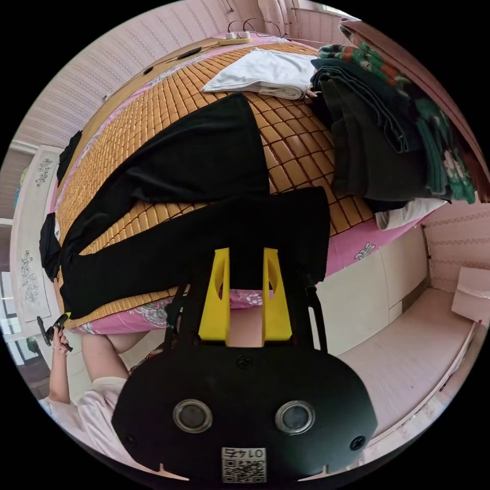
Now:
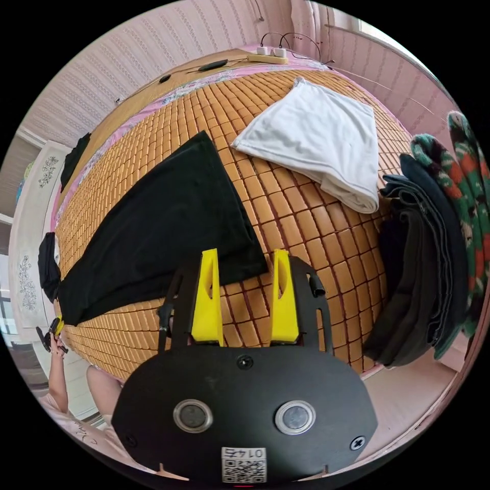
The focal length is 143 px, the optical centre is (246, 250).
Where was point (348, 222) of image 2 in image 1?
[282, 104]
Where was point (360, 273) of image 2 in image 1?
[297, 126]
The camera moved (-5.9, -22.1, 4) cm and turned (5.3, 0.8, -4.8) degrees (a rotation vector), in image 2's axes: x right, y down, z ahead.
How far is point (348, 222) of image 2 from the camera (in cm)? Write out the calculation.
In image 1: (282, 104)
Lens distortion: too large to triangulate
Depth by eye ≈ 17.6 cm
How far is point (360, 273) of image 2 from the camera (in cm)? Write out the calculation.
In image 1: (297, 126)
Lens distortion: too large to triangulate
Depth by eye ≈ 16.5 cm
